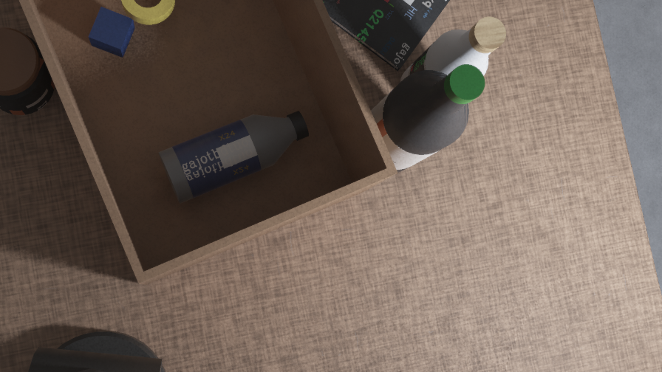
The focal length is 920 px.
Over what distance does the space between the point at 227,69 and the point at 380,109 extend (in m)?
0.207

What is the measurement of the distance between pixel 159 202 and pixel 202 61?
0.538ft

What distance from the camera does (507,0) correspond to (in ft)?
3.582

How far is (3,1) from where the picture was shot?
39.29 inches

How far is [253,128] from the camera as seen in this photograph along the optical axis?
965mm

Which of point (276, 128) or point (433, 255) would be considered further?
point (433, 255)

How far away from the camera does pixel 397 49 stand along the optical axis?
41.34 inches

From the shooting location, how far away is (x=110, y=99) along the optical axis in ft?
3.285

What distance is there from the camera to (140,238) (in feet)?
3.246

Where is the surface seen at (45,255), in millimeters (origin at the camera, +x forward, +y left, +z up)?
(975, 302, -73)

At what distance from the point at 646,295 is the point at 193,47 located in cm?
59.6

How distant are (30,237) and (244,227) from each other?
8.88 inches

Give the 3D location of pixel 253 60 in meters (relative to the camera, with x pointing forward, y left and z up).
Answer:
(1.031, 0.087, 0.140)

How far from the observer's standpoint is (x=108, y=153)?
0.994 metres

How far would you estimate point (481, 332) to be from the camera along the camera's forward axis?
3.414ft

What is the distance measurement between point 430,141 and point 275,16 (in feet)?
0.947

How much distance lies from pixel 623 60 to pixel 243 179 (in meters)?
1.246

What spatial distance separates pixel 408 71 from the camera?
40.27 inches

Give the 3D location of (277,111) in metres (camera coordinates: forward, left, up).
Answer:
(1.029, 0.060, 0.083)
